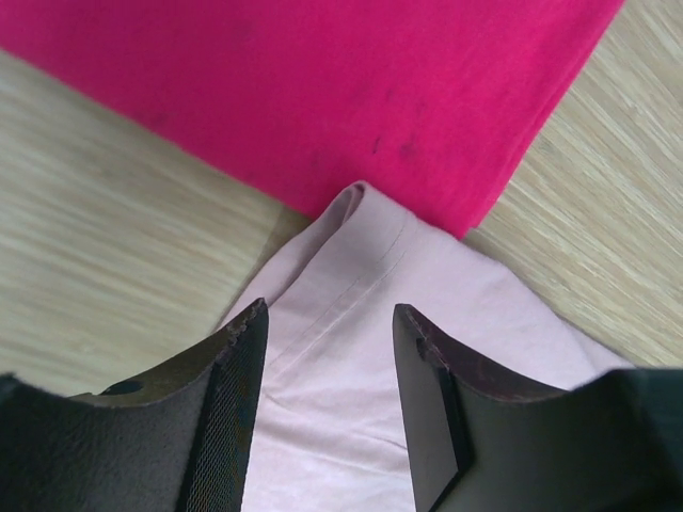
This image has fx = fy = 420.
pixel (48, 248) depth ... 158 mm
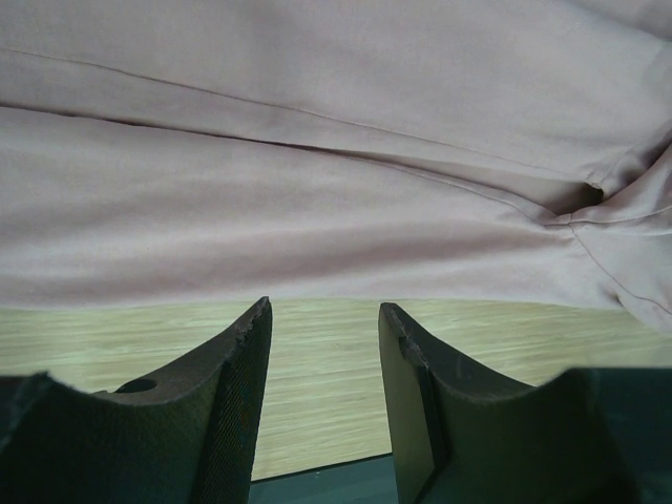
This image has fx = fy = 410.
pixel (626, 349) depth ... 449 mm
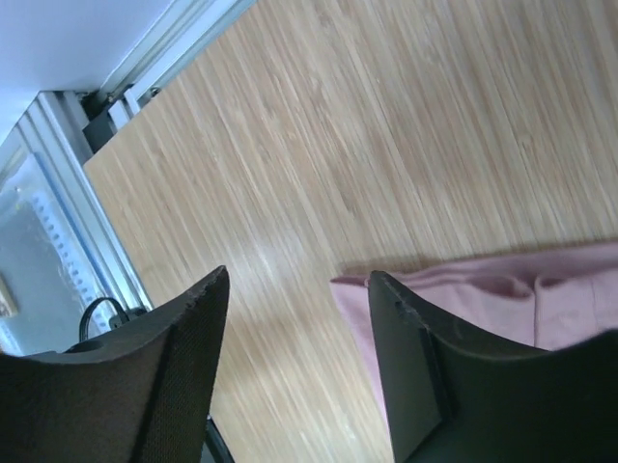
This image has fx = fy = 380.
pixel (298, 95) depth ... 202 mm
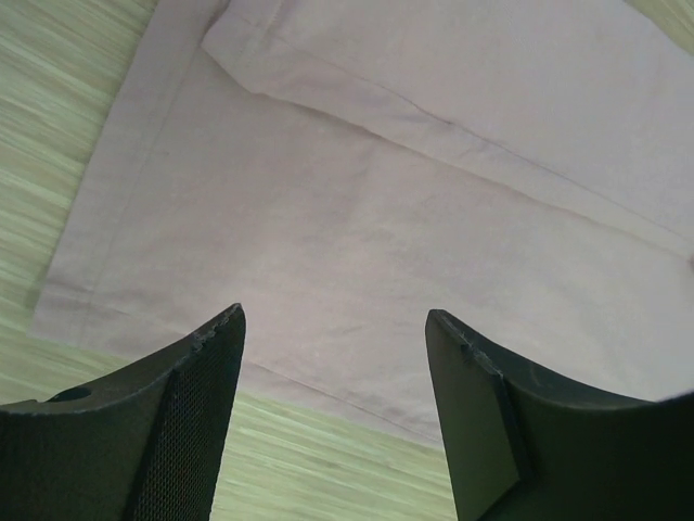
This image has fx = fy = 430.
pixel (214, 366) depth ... 111 mm
